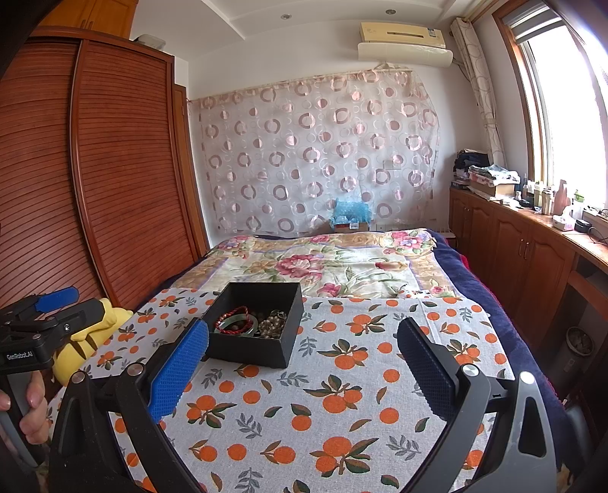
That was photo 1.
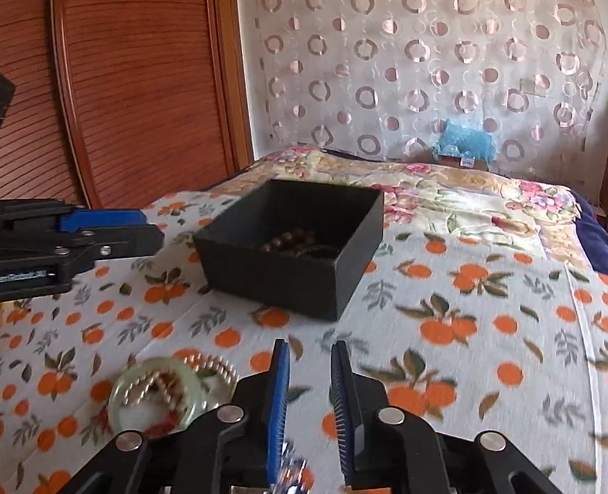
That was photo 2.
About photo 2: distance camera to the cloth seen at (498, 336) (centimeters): 20.8
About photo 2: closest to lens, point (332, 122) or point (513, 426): point (513, 426)
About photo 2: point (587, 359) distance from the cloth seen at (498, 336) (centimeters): 8.2
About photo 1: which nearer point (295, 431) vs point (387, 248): point (295, 431)
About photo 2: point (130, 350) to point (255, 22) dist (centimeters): 240.4
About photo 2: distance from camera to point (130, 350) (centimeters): 23.3
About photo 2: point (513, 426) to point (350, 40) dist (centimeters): 217.0
